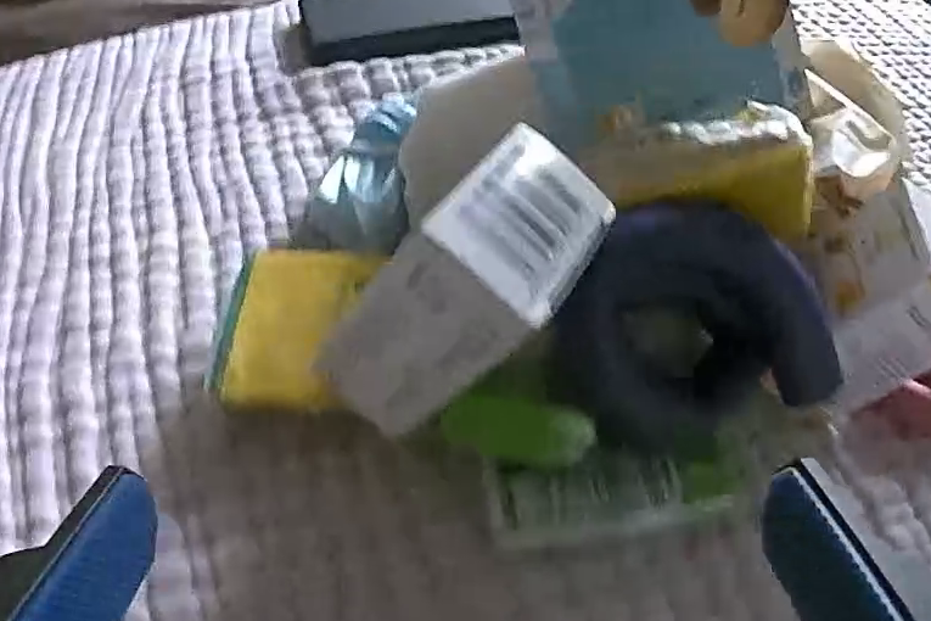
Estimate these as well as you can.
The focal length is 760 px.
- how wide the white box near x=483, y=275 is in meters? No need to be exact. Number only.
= 0.03
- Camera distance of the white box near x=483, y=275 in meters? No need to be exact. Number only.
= 0.13
